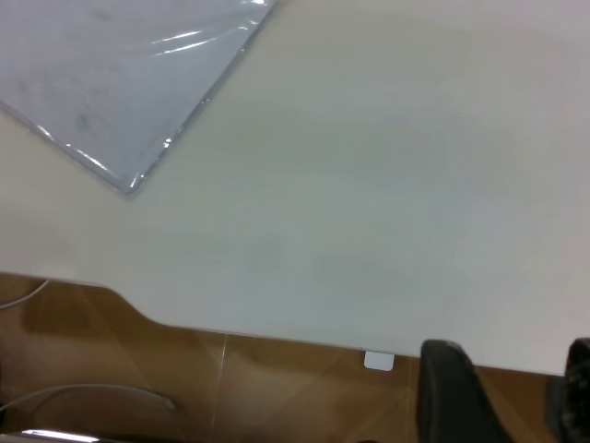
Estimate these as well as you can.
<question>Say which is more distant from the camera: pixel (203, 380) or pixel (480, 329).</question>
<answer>Pixel (203, 380).</answer>
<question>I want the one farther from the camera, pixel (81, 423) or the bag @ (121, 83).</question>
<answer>Pixel (81, 423).</answer>
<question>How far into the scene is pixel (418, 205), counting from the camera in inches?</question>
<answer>Approx. 16.6 inches.</answer>
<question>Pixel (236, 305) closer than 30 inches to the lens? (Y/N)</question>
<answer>Y.</answer>
